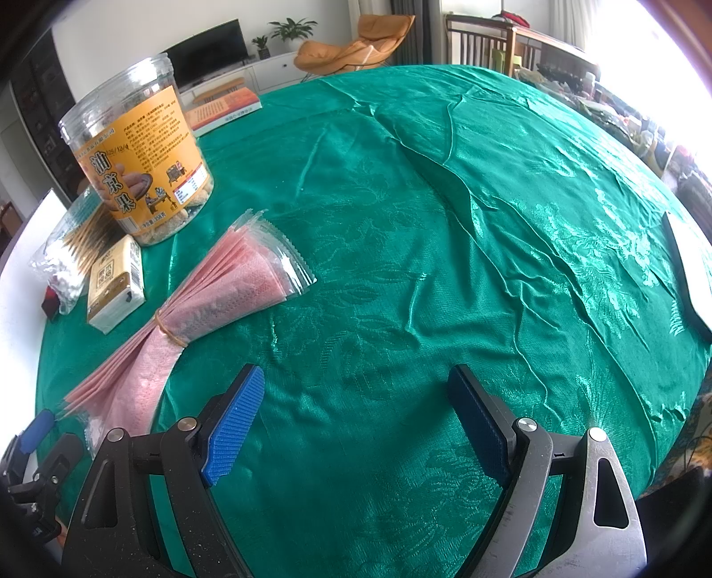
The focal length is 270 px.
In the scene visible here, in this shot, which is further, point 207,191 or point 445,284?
point 207,191

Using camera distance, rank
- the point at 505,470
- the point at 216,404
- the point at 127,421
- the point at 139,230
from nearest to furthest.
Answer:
the point at 505,470 → the point at 216,404 → the point at 127,421 → the point at 139,230

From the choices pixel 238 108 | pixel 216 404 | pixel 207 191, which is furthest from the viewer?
pixel 238 108

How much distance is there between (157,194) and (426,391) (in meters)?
0.247

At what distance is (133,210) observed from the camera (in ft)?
0.584

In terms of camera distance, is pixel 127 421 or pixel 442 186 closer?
pixel 127 421

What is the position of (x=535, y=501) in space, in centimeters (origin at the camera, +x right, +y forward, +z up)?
(4.3, 3.9, -4.7)

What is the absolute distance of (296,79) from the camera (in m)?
2.074

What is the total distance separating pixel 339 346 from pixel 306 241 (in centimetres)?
7.9

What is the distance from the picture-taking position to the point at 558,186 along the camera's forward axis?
18.8cm

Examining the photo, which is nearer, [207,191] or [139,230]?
[139,230]

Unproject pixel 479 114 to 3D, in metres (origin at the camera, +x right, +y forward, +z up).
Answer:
(0.176, 0.278, 0.246)

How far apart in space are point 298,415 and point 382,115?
335 millimetres

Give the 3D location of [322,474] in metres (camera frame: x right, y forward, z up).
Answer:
(-0.012, 0.107, -0.080)

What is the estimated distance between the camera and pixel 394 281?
155 millimetres

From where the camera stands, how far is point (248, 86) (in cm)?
197.0

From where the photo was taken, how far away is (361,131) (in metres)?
0.264

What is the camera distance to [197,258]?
0.625 feet

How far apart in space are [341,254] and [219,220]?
12.2 cm

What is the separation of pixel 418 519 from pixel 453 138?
31.3 centimetres

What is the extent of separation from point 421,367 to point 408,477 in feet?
0.175

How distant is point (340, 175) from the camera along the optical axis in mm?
220

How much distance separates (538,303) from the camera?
134 mm
